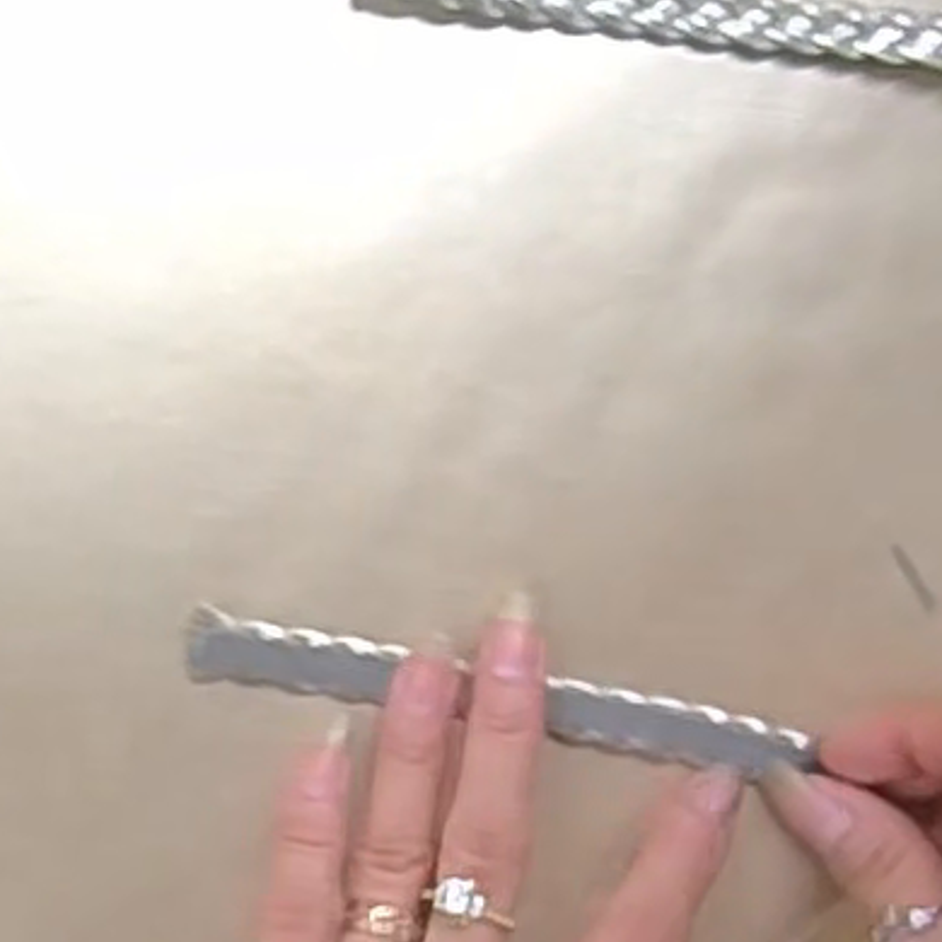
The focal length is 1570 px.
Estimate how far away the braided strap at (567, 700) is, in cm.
32.6
